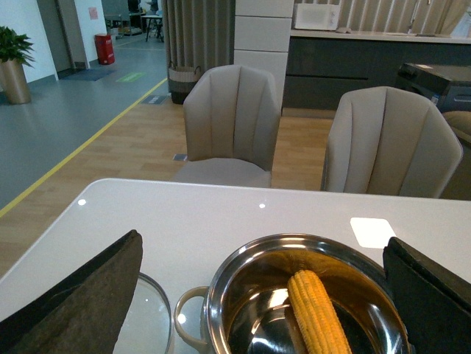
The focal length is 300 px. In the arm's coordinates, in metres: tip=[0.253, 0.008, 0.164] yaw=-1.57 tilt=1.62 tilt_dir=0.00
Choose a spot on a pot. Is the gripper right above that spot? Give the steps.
Pot: pixel (247, 317)
Where the gripper would land: below the image
Gap right in the image ≈ 0.018 m
Gap up in the image ≈ 0.195 m
Image right, in the arm's axes = (cos(yaw), sin(yaw)) = (cos(-1.57), sin(-1.57)) = (0.001, -1.000)
Image up, in the arm's axes = (-sin(yaw), cos(yaw)) = (1.000, 0.001)
Move = gap right * image right + gap up * image up = 0.018 * (0.001, -1.000) + 0.195 * (1.000, 0.001) = (0.195, -0.018) m
Target = tip + move = (0.253, 0.008) + (0.195, -0.018) = (0.448, -0.010) m
Distance to move = sqrt(0.195^2 + (-0.018)^2) = 0.196 m
Lined up (within 0.02 m)? 0.196 >= 0.02, so no
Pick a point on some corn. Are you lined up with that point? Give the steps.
Corn: pixel (318, 321)
Where the gripper would land: below the image
Gap right in the image ≈ 0.104 m
Gap up in the image ≈ 0.165 m
Image right, in the arm's axes = (cos(yaw), sin(yaw)) = (cos(-1.57), sin(-1.57)) = (0.001, -1.000)
Image up, in the arm's axes = (-sin(yaw), cos(yaw)) = (1.000, 0.001)
Move = gap right * image right + gap up * image up = 0.104 * (0.001, -1.000) + 0.165 * (1.000, 0.001) = (0.165, -0.104) m
Target = tip + move = (0.253, 0.008) + (0.165, -0.104) = (0.418, -0.096) m
Distance to move = sqrt(0.165^2 + (-0.104)^2) = 0.195 m
Lined up (within 0.02 m)? 0.195 >= 0.02, so no
